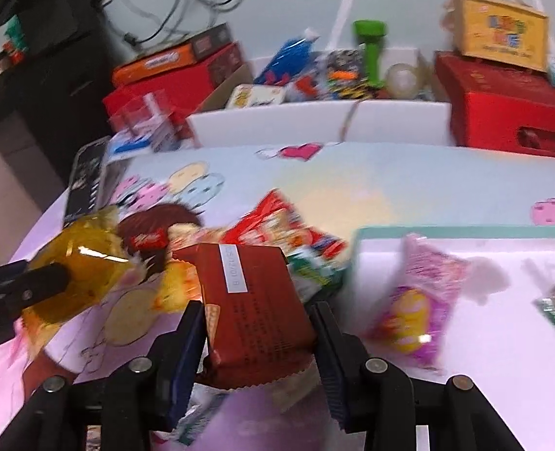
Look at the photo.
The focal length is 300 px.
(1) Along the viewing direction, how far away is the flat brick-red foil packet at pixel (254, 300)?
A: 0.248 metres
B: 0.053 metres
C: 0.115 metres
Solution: C
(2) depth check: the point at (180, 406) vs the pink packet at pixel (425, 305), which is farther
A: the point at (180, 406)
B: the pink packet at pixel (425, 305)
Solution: B
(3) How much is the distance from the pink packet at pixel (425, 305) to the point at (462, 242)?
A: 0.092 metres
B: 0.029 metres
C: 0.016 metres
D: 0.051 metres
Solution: A
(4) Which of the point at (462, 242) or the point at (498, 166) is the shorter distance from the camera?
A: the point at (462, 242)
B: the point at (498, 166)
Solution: A
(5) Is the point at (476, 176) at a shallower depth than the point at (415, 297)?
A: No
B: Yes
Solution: A
